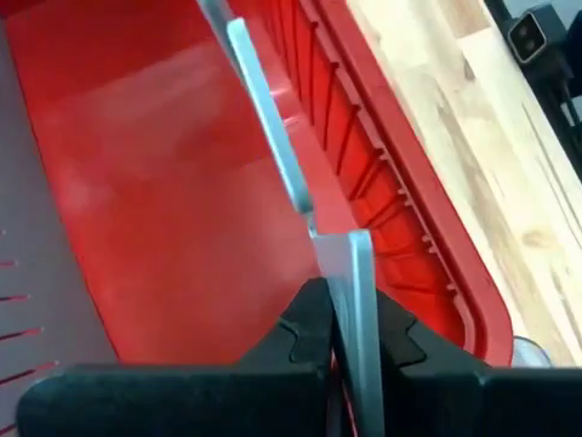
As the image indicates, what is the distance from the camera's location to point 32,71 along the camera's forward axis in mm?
466

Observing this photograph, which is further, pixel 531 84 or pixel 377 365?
pixel 531 84

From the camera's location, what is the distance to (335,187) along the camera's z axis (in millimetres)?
414

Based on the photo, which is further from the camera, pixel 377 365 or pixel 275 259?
pixel 275 259

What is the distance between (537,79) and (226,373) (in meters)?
0.525

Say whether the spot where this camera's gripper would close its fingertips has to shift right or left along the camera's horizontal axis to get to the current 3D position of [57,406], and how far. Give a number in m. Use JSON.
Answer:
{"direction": "left", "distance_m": 0.033}

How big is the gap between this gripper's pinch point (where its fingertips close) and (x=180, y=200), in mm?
350

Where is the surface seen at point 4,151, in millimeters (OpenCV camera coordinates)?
(-292, -68, 403)

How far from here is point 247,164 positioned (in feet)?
1.413

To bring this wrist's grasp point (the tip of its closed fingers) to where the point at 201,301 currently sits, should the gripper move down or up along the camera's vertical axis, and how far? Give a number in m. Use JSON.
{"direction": "down", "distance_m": 0.067}

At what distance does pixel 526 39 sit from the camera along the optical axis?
431 mm

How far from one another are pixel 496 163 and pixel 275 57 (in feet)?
0.904

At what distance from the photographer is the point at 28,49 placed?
47.0 centimetres

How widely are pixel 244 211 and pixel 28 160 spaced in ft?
0.791

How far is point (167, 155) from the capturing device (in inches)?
17.32

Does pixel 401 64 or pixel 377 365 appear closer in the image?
pixel 377 365

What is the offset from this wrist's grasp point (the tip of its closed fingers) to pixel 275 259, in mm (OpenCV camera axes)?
(-29, 23, 305)

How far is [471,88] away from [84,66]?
1.480 ft

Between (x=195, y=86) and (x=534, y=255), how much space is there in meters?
0.419

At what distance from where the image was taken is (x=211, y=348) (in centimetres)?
40.2

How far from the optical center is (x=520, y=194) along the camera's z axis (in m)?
0.428

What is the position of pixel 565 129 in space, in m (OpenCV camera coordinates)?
(0.309, -0.100, 0.431)

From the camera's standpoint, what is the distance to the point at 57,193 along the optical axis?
443 mm

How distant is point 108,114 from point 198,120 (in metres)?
0.106

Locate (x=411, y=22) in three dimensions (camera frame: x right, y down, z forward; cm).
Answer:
(14.4, -23.3, 46.3)
